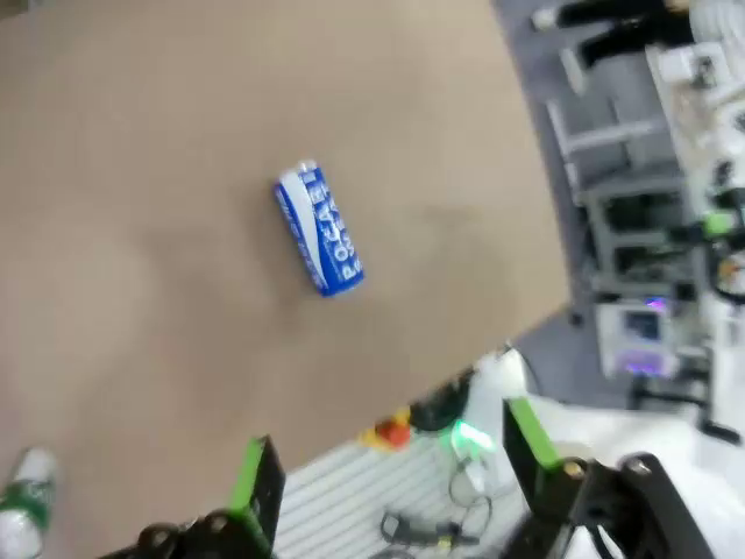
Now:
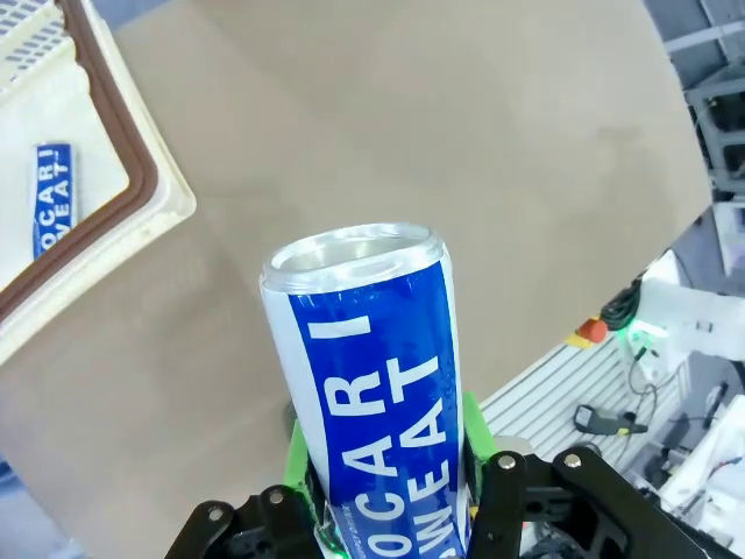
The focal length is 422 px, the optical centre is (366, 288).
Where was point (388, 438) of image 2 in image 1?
out of view
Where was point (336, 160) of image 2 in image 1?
[90, 198]
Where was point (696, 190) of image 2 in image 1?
[559, 285]
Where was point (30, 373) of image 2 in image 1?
out of view
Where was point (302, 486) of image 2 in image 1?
on the gripper
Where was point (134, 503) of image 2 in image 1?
out of view
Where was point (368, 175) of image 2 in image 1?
[120, 219]
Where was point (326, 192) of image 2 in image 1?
[71, 232]
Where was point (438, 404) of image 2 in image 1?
moved
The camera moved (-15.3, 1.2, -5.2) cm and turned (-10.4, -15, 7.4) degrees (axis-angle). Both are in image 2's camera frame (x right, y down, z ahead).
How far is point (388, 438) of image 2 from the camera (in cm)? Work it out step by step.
In image 1: out of view, so can't triangulate
Depth by eye ≈ 10.5 cm
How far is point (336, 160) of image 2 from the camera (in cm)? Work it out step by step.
In image 1: (90, 198)
Lens distortion: too large to triangulate
Depth by eye ≈ 43.0 cm
